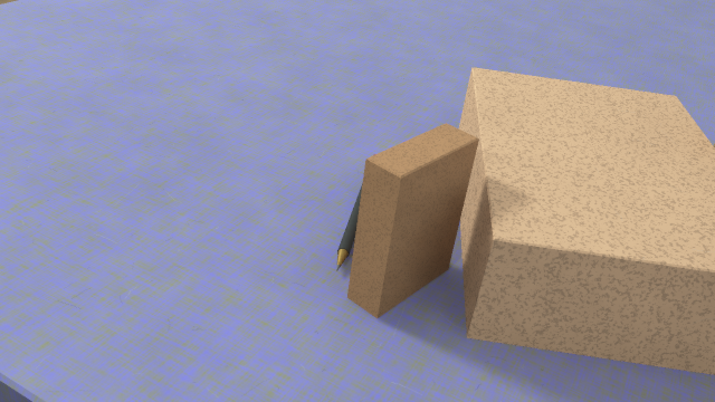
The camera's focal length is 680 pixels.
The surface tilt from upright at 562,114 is 90°.
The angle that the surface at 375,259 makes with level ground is 90°.
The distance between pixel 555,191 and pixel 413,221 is 80 millimeters.
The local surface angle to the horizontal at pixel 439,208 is 90°.
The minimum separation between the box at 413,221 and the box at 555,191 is 8 millimeters.
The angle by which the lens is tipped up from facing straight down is 57°.
